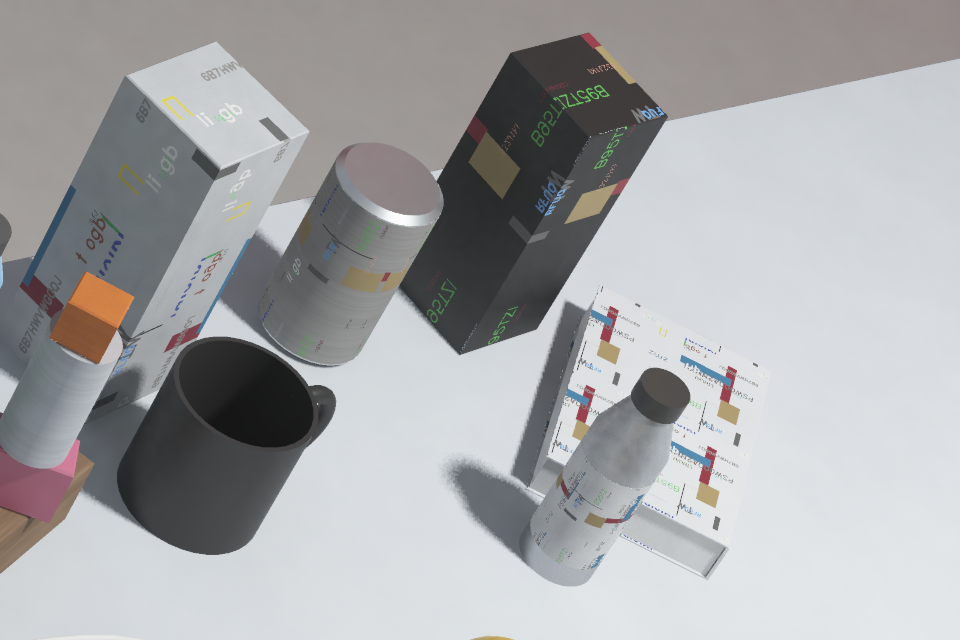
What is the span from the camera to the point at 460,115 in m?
3.824

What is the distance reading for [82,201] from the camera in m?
2.132

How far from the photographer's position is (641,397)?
2184 mm

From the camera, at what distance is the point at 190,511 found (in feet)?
6.985

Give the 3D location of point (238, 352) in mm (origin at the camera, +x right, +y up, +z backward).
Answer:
(-130, -17, -2161)

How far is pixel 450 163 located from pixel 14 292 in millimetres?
272

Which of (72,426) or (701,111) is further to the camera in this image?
(701,111)

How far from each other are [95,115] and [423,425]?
1.340 meters

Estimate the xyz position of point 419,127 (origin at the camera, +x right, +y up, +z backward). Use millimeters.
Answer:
(-57, 181, -3782)

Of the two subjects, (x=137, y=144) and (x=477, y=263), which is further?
(x=477, y=263)

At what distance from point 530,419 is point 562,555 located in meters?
0.131

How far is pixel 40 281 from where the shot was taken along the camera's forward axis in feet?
7.118

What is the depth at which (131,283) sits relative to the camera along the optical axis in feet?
6.983

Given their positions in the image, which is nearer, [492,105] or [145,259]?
[145,259]

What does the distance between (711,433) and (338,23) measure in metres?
1.544

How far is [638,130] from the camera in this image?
2293mm

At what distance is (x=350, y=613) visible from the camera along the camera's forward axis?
85.33 inches
